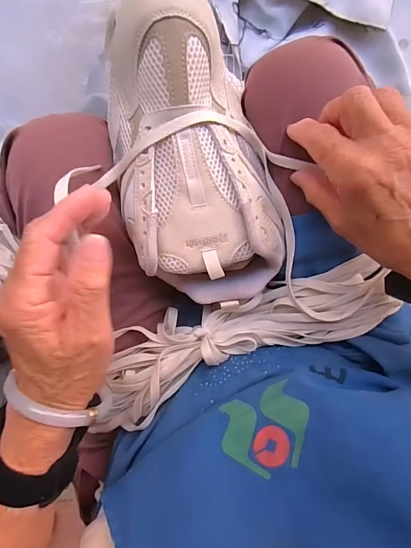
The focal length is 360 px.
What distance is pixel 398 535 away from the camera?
180mm

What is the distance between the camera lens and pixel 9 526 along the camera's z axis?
0.696 ft

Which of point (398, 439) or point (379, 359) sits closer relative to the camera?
point (398, 439)

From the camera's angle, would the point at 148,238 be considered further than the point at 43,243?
Yes

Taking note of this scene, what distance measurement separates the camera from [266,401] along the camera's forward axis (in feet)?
0.880

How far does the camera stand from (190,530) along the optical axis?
21.9 centimetres

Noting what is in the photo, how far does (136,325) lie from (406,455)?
0.213m

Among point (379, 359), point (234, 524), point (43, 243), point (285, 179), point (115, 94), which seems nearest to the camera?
point (43, 243)

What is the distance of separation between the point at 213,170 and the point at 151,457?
0.223 m

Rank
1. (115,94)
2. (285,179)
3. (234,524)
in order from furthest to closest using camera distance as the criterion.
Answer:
(285,179) > (115,94) > (234,524)

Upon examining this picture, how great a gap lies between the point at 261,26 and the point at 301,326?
0.620 metres

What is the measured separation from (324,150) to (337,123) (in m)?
0.025

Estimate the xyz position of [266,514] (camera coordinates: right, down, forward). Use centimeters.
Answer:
(3.5, 14.1, 21.3)

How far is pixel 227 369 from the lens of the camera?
0.315 m

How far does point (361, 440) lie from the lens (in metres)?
0.222

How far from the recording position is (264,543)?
0.656 ft

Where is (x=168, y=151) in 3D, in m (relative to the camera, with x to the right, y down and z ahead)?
(-0.026, -0.086, 0.246)

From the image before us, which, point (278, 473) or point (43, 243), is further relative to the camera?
point (278, 473)

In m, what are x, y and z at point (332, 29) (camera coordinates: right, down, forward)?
(0.241, -0.467, 0.672)

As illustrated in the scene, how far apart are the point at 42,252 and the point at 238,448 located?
0.612 ft

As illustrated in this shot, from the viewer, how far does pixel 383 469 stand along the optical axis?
0.206 m

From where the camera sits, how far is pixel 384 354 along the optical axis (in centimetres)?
32.3

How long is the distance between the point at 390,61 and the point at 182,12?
643 millimetres
